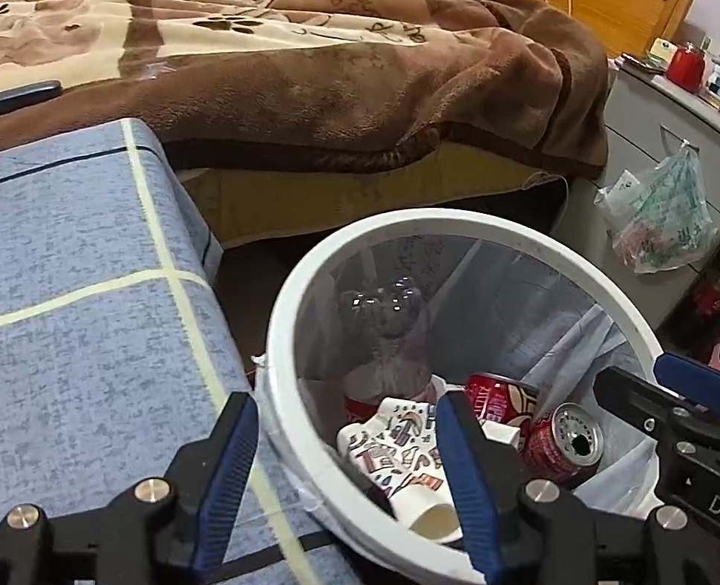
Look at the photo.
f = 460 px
**Question:** Please tell me whether the point at (x=46, y=18) or the point at (x=338, y=536) is farther from the camera.
**Answer:** point at (x=46, y=18)

**Question:** Please tell me whether the point at (x=646, y=331) or the point at (x=384, y=459) is farther from the camera.
**Answer:** point at (x=646, y=331)

**Question:** Please tell me whether the point at (x=23, y=468) or the point at (x=198, y=289) is farther from the camera.
**Answer:** point at (x=198, y=289)

